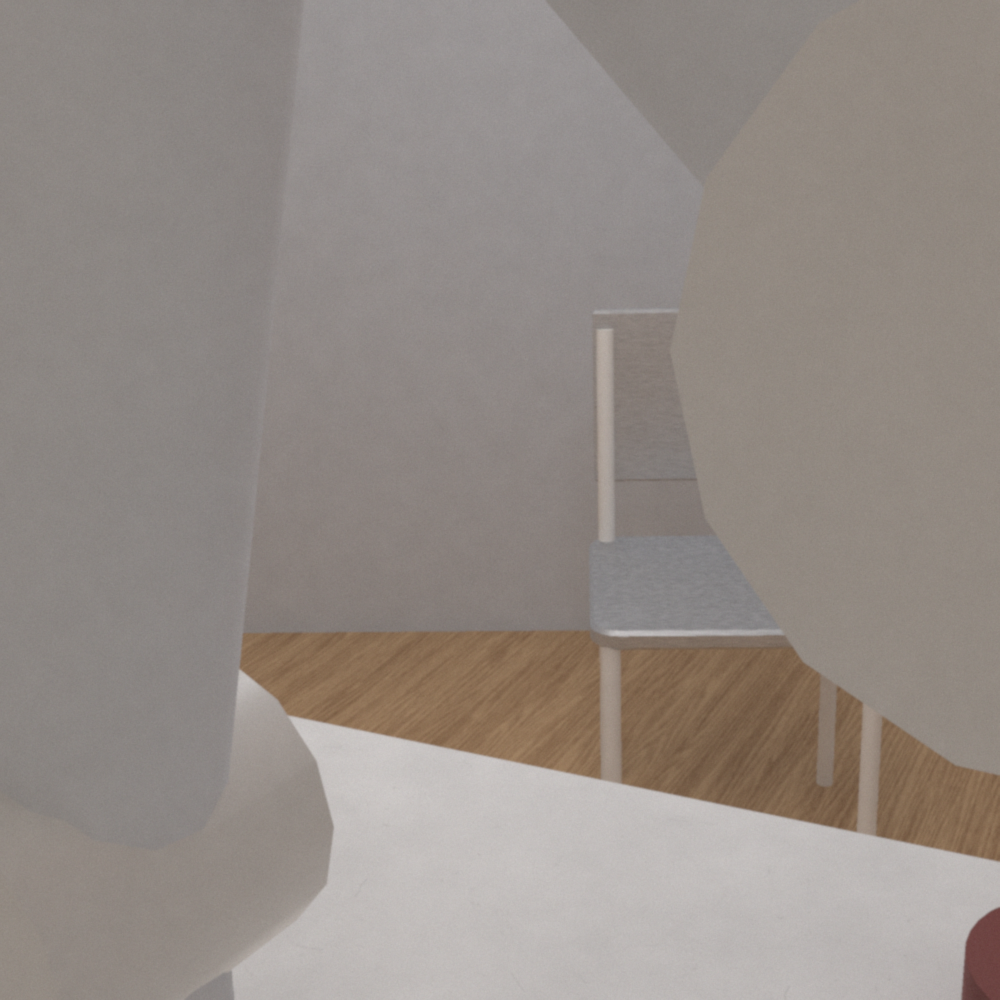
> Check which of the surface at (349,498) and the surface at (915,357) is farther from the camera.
the surface at (349,498)
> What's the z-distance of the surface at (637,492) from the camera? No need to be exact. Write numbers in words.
three hundred twenty-three centimetres
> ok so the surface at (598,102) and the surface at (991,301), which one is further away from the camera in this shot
the surface at (598,102)
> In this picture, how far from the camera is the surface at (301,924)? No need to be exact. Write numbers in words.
seventy-two centimetres
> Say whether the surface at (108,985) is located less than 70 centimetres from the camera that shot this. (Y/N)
Y
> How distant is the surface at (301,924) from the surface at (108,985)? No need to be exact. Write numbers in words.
thirty-one centimetres
